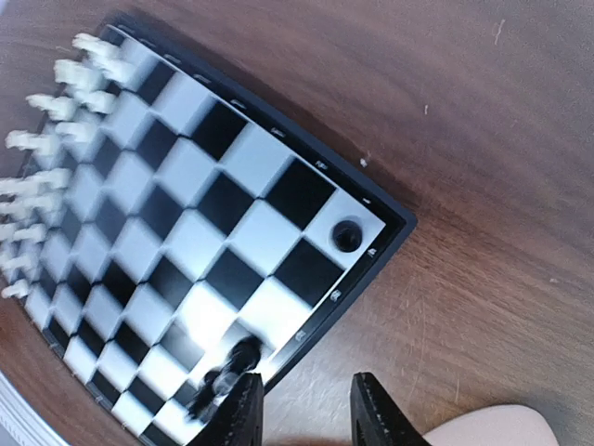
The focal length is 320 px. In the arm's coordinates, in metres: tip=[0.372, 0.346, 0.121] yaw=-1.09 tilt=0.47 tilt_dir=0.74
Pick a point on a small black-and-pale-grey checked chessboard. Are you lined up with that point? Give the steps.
Small black-and-pale-grey checked chessboard: at (188, 245)
Going straight down, the gripper lands at: (325, 321)
Offset right in the image ≈ -0.082 m
Offset up in the image ≈ 0.045 m
Image right, in the arm's axes = (cos(yaw), sin(yaw)) = (cos(-1.09), sin(-1.09)) = (0.462, -0.887)
Image up, in the arm's axes = (-sin(yaw), cos(yaw)) = (0.887, 0.462)
Move = offset right * image right + offset up * image up = -0.082 * (0.462, -0.887) + 0.045 * (0.887, 0.462) = (0.002, 0.094) m
Target = tip + move = (0.372, 0.346) + (0.002, 0.094) = (0.374, 0.440) m
Length of the move = sqrt(0.002^2 + 0.094^2) = 0.094 m
Lined up (within 0.02 m)? 0.094 >= 0.02, so no
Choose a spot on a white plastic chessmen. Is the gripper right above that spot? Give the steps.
White plastic chessmen: at (60, 109)
Going straight down, the gripper lands at: (325, 321)
Offset right in the image ≈ -0.201 m
Offset up in the image ≈ 0.150 m
Image right, in the arm's axes = (cos(yaw), sin(yaw)) = (cos(-1.09), sin(-1.09)) = (0.462, -0.887)
Image up, in the arm's axes = (-sin(yaw), cos(yaw)) = (0.887, 0.462)
Move = offset right * image right + offset up * image up = -0.201 * (0.462, -0.887) + 0.150 * (0.887, 0.462) = (0.040, 0.248) m
Target = tip + move = (0.372, 0.346) + (0.040, 0.248) = (0.412, 0.594) m
Length of the move = sqrt(0.040^2 + 0.248^2) = 0.251 m
Lined up (within 0.02 m)? 0.251 >= 0.02, so no
